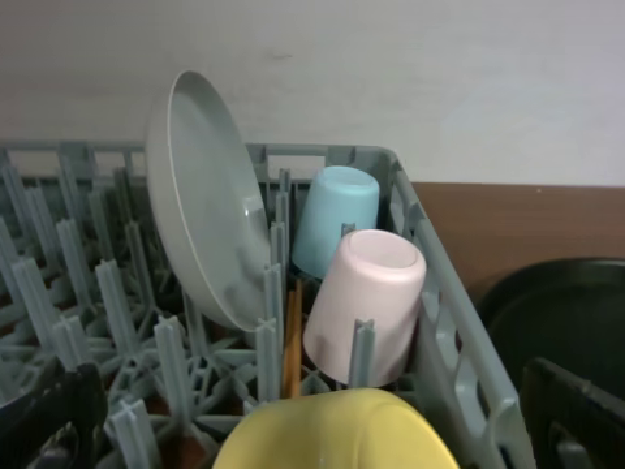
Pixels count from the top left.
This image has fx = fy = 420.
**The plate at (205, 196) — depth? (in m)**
Approx. 0.329 meters

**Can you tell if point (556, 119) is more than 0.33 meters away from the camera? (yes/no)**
Yes

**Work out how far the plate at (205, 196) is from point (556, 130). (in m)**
Approx. 0.518 meters

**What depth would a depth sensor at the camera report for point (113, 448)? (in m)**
Approx. 0.246 meters

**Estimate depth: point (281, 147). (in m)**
Approx. 0.450 meters

